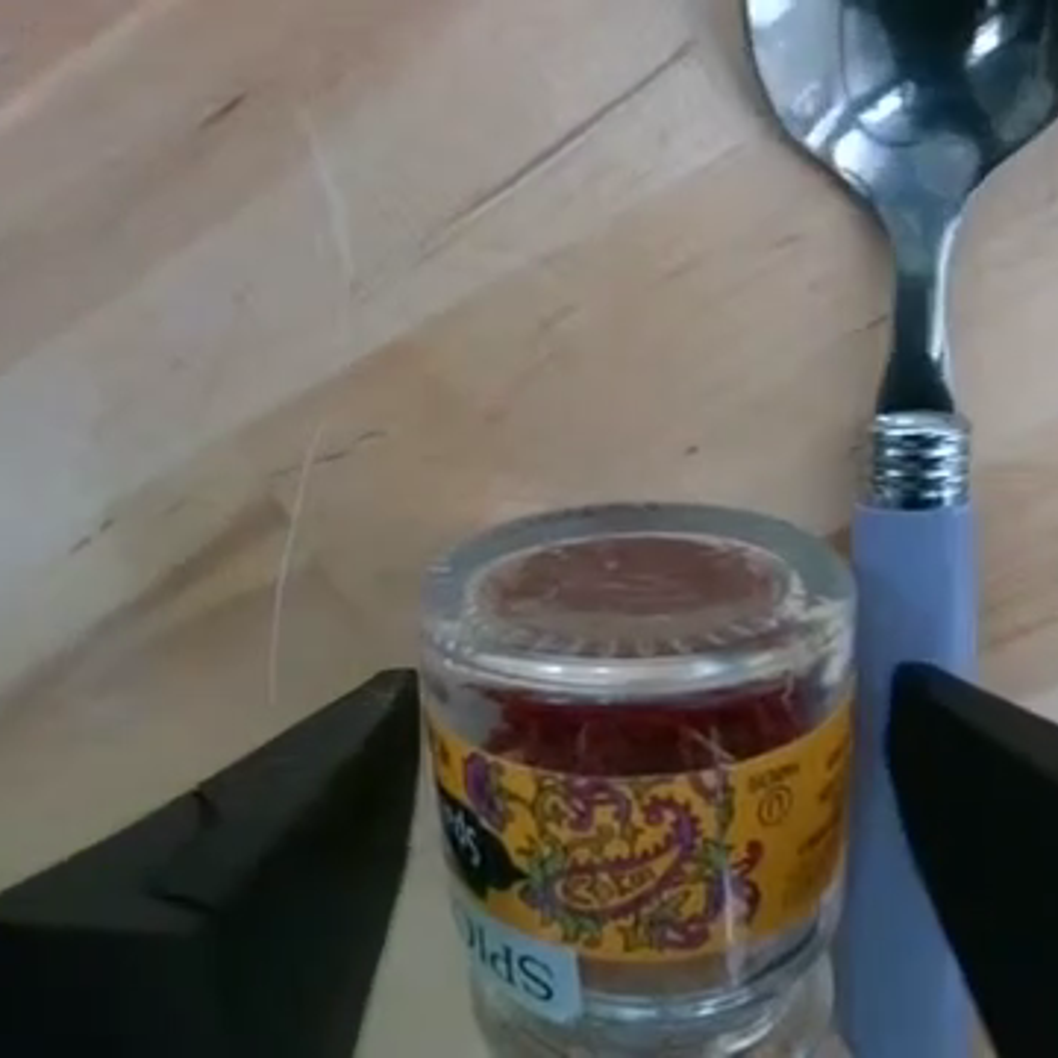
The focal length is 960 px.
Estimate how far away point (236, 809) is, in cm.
7.1
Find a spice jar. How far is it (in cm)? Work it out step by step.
Location: (636, 621)
Opposite edges: (436, 780), (844, 780)
Apparent size = 844 - 436 = 408 px
Actual size: about 3.7 cm
Depth = focal length * actual size / apparent size = 960 * 3.7 / 408 = 8.7 cm
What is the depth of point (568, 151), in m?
0.096
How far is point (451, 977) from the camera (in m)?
0.134
